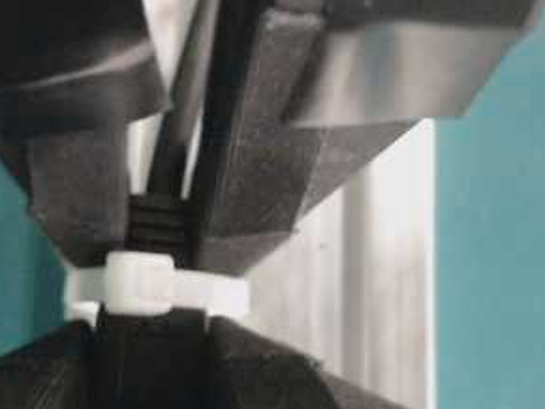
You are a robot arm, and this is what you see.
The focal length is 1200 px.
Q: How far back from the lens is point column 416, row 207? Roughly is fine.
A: About 0.21 metres.
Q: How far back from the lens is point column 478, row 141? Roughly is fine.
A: About 0.22 metres.
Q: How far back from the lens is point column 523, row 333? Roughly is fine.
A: About 0.22 metres.
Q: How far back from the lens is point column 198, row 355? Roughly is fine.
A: About 0.15 metres.
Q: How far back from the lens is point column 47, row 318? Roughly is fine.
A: About 0.21 metres.
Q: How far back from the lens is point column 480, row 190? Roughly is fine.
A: About 0.22 metres.
